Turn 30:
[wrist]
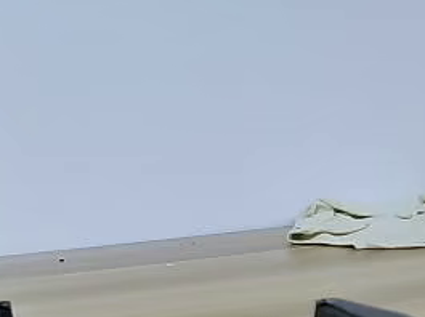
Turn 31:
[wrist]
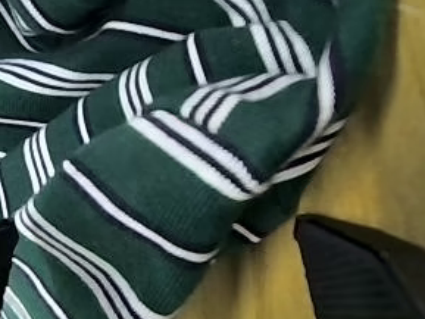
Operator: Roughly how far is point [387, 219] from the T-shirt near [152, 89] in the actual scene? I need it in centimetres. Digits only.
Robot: 6.3
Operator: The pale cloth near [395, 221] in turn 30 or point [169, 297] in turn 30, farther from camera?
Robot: pale cloth near [395, 221] in turn 30
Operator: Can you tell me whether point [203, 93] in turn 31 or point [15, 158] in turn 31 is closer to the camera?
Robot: point [203, 93] in turn 31
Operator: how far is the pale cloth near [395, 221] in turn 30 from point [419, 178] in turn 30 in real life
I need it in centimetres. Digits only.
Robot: 8.2
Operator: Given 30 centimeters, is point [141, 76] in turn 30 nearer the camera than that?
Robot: no
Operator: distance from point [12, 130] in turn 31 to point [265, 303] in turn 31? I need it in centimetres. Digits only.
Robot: 10.0
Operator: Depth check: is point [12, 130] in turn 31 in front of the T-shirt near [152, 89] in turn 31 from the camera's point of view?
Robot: no
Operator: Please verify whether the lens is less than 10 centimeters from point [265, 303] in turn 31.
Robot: no
